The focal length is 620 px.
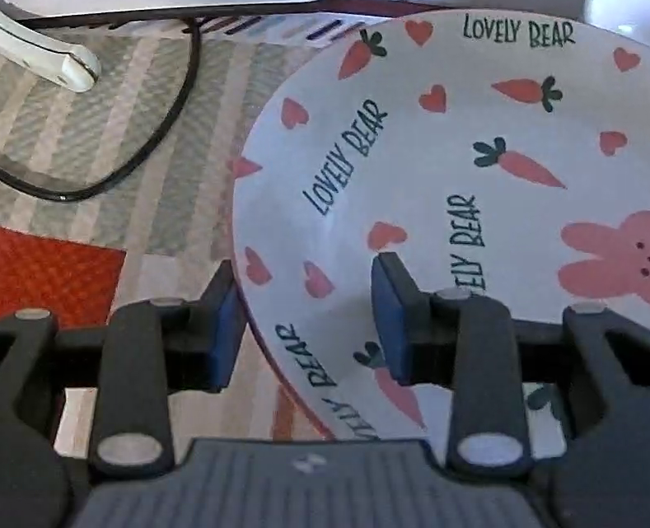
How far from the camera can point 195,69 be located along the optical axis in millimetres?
362

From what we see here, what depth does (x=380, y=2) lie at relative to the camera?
15.42 inches

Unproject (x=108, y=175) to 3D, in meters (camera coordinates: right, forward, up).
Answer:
(-0.122, 0.331, 0.047)

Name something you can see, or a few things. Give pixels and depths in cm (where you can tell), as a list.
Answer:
- black cord [67, 194]
- white plate [530, 147]: 20.6 cm

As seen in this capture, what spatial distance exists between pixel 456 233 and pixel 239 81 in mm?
223

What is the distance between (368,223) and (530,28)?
0.104m

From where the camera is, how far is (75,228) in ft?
1.042

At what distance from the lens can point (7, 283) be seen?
30.3cm

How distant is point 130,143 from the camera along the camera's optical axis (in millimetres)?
342

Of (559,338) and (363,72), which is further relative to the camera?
(363,72)

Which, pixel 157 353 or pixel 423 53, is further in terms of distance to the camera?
pixel 423 53

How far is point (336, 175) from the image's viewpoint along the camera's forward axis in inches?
7.26

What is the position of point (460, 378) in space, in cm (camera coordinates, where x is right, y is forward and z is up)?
(1.8, 8.1, -1.6)

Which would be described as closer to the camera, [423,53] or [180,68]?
[423,53]

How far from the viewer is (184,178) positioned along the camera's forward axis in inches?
13.10

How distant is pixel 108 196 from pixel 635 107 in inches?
10.49

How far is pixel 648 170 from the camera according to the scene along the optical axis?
0.201 m

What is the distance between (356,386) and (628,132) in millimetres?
142
